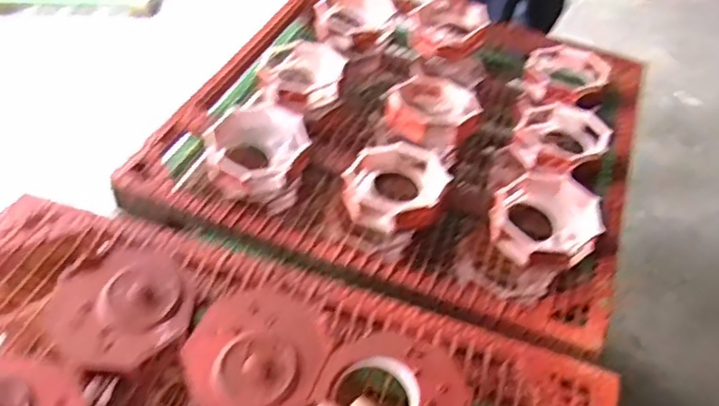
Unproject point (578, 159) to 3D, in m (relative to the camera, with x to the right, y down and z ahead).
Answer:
(0.283, -0.056, 0.808)

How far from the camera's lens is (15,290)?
0.602 meters

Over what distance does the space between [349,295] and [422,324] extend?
0.243 ft

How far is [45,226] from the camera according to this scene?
0.641 m

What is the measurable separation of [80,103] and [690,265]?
77.31 inches

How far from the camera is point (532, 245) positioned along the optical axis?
71.1cm

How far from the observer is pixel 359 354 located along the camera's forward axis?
0.528 m

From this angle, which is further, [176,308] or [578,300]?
[578,300]

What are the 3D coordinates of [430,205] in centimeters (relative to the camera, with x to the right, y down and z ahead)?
(8.1, 0.3, 71.8)

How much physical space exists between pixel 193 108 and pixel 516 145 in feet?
1.480

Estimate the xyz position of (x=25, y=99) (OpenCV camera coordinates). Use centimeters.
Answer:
(-105.6, -32.9, 207.6)

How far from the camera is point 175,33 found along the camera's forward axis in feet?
7.763

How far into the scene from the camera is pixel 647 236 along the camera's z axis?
6.154 feet

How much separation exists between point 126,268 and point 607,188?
0.623 metres

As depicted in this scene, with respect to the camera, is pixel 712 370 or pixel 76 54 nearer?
pixel 712 370

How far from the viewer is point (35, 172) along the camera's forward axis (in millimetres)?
1889

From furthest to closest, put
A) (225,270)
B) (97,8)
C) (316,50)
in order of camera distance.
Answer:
(97,8), (316,50), (225,270)

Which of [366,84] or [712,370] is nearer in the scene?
[366,84]

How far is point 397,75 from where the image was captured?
1071 mm

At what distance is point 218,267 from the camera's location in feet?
2.051

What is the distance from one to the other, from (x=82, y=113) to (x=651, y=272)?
176.8 cm

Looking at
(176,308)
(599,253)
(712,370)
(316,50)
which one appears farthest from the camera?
(712,370)

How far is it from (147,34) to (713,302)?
6.725ft
